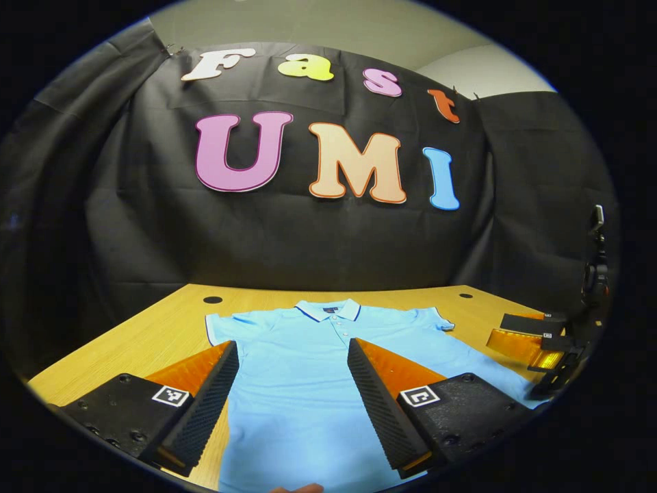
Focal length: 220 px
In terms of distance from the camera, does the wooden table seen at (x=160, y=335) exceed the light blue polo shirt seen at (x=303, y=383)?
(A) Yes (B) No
A
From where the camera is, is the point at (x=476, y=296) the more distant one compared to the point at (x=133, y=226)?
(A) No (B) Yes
B
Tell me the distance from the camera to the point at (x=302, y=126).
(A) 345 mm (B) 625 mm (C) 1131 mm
B
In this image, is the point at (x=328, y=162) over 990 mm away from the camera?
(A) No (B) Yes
A
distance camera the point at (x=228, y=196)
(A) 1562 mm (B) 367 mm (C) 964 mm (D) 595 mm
D
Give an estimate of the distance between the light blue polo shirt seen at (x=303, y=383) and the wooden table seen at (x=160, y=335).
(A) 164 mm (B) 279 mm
B
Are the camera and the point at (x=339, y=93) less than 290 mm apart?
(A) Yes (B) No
B
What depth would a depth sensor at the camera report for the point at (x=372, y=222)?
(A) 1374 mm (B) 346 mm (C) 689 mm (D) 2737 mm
C
